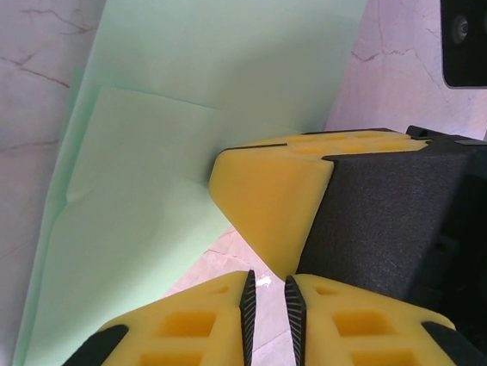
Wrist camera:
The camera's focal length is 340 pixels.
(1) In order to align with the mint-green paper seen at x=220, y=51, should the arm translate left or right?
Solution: left
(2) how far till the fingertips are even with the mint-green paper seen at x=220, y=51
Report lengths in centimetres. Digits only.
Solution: 3.5
